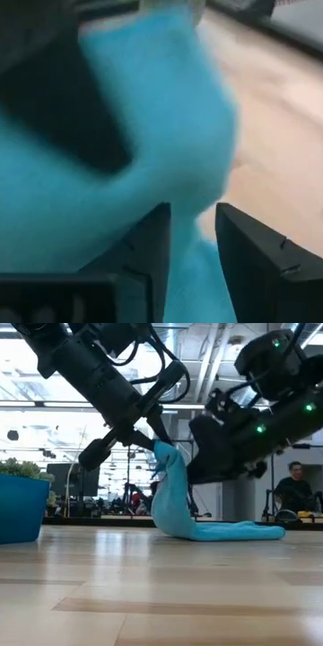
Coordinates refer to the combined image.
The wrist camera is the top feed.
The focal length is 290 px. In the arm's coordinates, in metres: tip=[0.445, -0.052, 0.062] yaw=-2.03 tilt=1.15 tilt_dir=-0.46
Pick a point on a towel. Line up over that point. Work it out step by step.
Towel: at (56, 206)
Where the gripper would land: (185, 276)
Gap right in the image ≈ -0.043 m
Gap up in the image ≈ -0.012 m (measured in the arm's xy plane; from this camera angle, the point appears above the landing spot)
Image right, in the arm's axes = (cos(yaw), sin(yaw)) = (cos(-2.03), sin(-2.03)) = (-0.443, -0.896)
Image up, in the arm's axes = (-sin(yaw), cos(yaw)) = (0.896, -0.443)
Move = gap right * image right + gap up * image up = -0.043 * (-0.443, -0.896) + (-0.012) * (0.896, -0.443) = (0.008, 0.044) m
Target = tip + move = (0.445, -0.052) + (0.008, 0.044) = (0.453, -0.008) m
Length of the move = sqrt(0.008^2 + 0.044^2) = 0.045 m
Lined up already (within 0.02 m)? 0.045 >= 0.02, so no
